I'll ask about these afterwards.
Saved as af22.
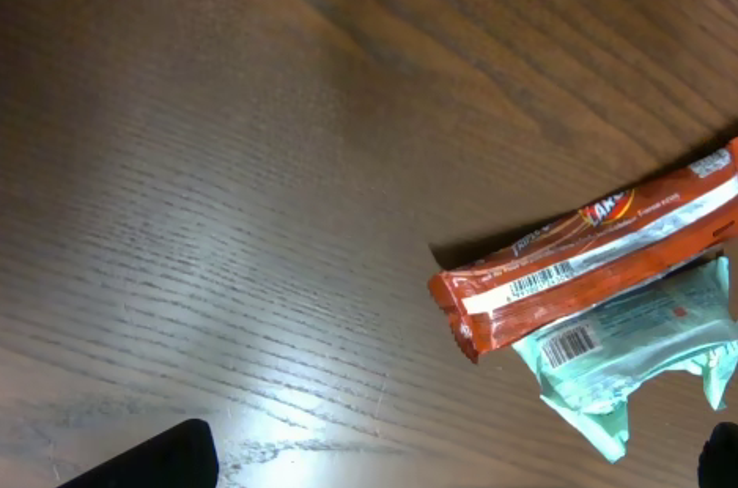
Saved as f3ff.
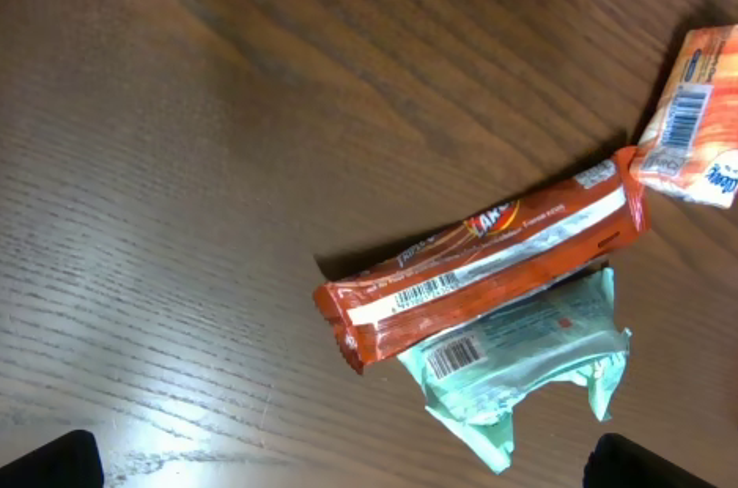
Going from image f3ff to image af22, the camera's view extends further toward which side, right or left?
Left.
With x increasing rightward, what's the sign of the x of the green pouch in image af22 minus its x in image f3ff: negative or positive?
Positive.
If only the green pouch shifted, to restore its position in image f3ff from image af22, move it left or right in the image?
Left.
